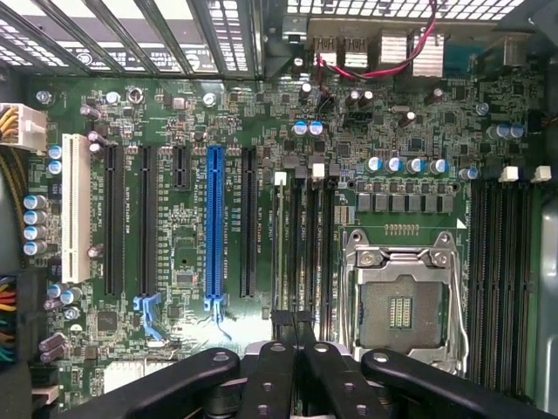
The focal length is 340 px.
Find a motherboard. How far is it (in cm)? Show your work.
Location: (210, 205)
Edges: (36, 243), (469, 239)
Size in the image = √((469 - 36)² + (243 - 239)²) = 433 px
Actual size ≈ 27.0 cm
Distance = focal length × actual size / size in the image = 340 × 27.0 / 433 = 21.2 cm
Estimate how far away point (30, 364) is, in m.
0.207
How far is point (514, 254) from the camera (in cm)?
21.9
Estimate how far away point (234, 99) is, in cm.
21.2
